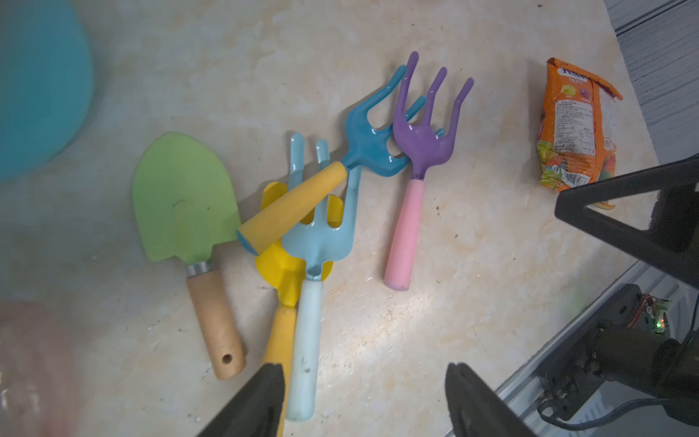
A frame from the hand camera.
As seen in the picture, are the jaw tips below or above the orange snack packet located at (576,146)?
below
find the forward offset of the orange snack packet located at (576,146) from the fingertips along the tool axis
0.233 meters
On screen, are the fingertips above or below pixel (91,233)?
below
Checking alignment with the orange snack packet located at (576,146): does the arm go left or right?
right
